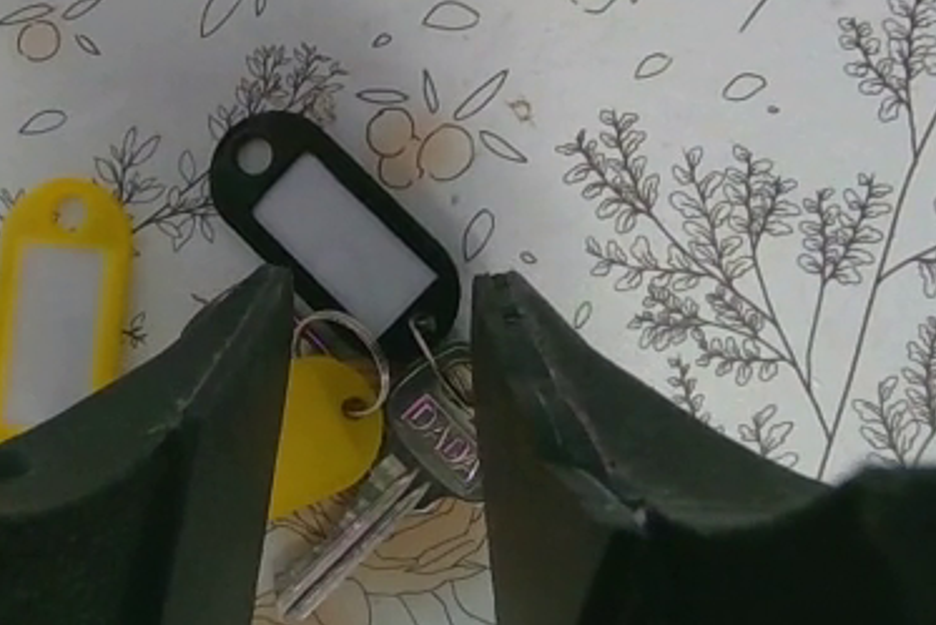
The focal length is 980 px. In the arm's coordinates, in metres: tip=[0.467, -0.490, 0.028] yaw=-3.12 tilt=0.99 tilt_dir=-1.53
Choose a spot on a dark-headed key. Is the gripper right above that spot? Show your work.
Dark-headed key: at (445, 435)
Where the gripper would land: (378, 293)
Gap right in the image ≈ 0.011 m
Gap up in the image ≈ -0.023 m
Image right, in the arm's axes = (cos(yaw), sin(yaw)) = (cos(-3.12), sin(-3.12)) = (-1.000, -0.022)
Image up, in the arm's axes = (-sin(yaw), cos(yaw)) = (0.022, -1.000)
Move = gap right * image right + gap up * image up = 0.011 * (-1.000, -0.022) + (-0.023) * (0.022, -1.000) = (-0.012, 0.023) m
Goal = tip + move = (0.467, -0.490) + (-0.012, 0.023) = (0.455, -0.467) m
Length of the move = sqrt((-0.012)^2 + 0.023^2) = 0.026 m
Lined up (within 0.02 m)? 0.026 >= 0.02, so no
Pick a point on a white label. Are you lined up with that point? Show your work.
White label: at (332, 222)
Where the gripper would land: (378, 293)
Gap right in the image ≈ -0.008 m
Gap up in the image ≈ 0.011 m
Image right, in the arm's axes = (cos(yaw), sin(yaw)) = (cos(-3.12), sin(-3.12)) = (-1.000, -0.022)
Image up, in the arm's axes = (-sin(yaw), cos(yaw)) = (0.022, -1.000)
Move = gap right * image right + gap up * image up = -0.008 * (-1.000, -0.022) + 0.011 * (0.022, -1.000) = (0.008, -0.011) m
Goal = tip + move = (0.467, -0.490) + (0.008, -0.011) = (0.475, -0.501) m
Length of the move = sqrt(0.008^2 + (-0.011)^2) = 0.014 m
Lined up (within 0.02 m)? 0.014 < 0.02, so yes
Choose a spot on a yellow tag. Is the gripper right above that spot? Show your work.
Yellow tag: at (53, 309)
Where the gripper would land: (378, 293)
Gap right in the image ≈ -0.054 m
Gap up in the image ≈ -0.004 m
Image right, in the arm's axes = (cos(yaw), sin(yaw)) = (cos(-3.12), sin(-3.12)) = (-1.000, -0.022)
Image up, in the arm's axes = (-sin(yaw), cos(yaw)) = (0.022, -1.000)
Move = gap right * image right + gap up * image up = -0.054 * (-1.000, -0.022) + (-0.004) * (0.022, -1.000) = (0.054, 0.005) m
Goal = tip + move = (0.467, -0.490) + (0.054, 0.005) = (0.521, -0.485) m
Length of the move = sqrt(0.054^2 + 0.005^2) = 0.054 m
Lined up (within 0.02 m)? 0.054 >= 0.02, so no
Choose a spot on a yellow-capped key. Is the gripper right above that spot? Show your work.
Yellow-capped key: at (302, 430)
Where the gripper would land: (378, 293)
Gap right in the image ≈ -0.012 m
Gap up in the image ≈ -0.022 m
Image right, in the arm's axes = (cos(yaw), sin(yaw)) = (cos(-3.12), sin(-3.12)) = (-1.000, -0.022)
Image up, in the arm's axes = (-sin(yaw), cos(yaw)) = (0.022, -1.000)
Move = gap right * image right + gap up * image up = -0.012 * (-1.000, -0.022) + (-0.022) * (0.022, -1.000) = (0.012, 0.022) m
Goal = tip + move = (0.467, -0.490) + (0.012, 0.022) = (0.479, -0.468) m
Length of the move = sqrt(0.012^2 + 0.022^2) = 0.025 m
Lined up (within 0.02 m)? 0.025 >= 0.02, so no
